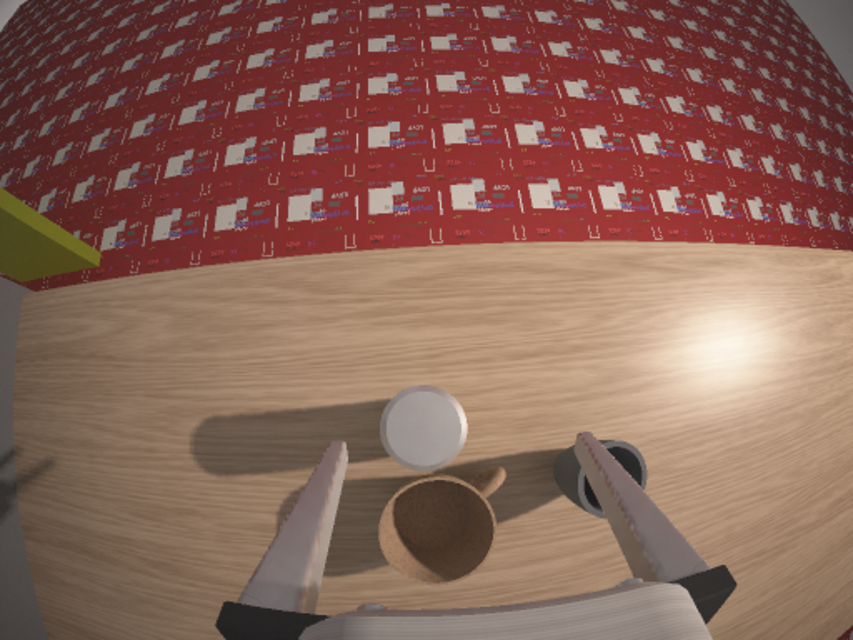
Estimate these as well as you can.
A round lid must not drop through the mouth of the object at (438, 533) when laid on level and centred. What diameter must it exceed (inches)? 3.3 inches.
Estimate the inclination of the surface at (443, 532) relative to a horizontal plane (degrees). 0°.
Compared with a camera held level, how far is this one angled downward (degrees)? 77°.
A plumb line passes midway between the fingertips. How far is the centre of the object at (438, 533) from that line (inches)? 3.3 inches.
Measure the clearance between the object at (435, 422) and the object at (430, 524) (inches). 0.5 inches.
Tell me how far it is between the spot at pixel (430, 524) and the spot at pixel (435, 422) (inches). 6.4 inches.
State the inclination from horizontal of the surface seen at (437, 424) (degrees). 0°.
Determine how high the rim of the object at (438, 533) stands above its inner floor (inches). 2.6 inches.
